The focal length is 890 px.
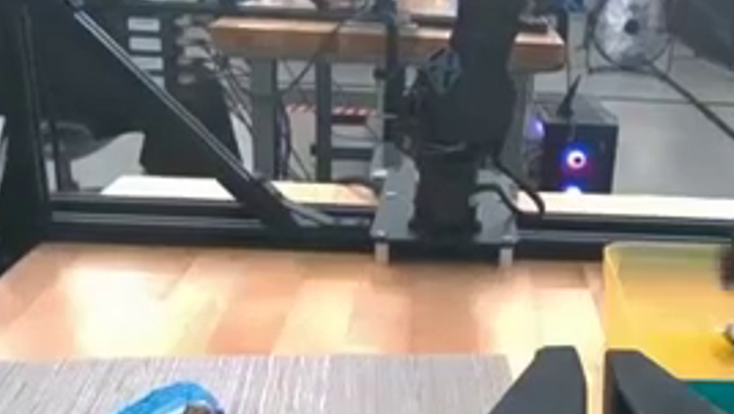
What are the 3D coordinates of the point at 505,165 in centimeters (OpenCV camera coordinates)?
(12.5, -3.6, 78.5)

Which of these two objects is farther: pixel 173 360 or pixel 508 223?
pixel 508 223

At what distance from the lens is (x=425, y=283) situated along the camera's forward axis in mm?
724

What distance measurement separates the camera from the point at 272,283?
0.73 meters

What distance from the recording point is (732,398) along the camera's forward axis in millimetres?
442

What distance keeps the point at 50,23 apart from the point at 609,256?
19.02 inches

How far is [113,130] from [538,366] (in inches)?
29.68

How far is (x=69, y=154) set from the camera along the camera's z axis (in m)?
0.83

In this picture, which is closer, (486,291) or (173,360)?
(173,360)

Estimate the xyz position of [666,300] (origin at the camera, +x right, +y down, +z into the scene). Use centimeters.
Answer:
(23.1, 7.1, 65.3)

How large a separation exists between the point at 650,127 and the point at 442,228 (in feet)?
13.00

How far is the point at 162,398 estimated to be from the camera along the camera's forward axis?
19.98 inches

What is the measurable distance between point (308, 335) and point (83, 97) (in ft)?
1.01

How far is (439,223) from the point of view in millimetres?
779

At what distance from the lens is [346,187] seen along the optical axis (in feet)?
3.10

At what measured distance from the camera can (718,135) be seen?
14.131 ft

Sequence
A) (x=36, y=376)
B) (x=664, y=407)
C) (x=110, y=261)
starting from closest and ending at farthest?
(x=664, y=407) → (x=36, y=376) → (x=110, y=261)

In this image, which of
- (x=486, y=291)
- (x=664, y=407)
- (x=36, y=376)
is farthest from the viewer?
(x=486, y=291)

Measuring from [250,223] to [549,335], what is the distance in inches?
11.75

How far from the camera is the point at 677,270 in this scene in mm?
650

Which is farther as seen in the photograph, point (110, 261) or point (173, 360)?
point (110, 261)

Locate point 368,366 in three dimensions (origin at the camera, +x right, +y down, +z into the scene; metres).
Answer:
(0.003, 0.106, 0.596)

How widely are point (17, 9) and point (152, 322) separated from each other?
282 mm
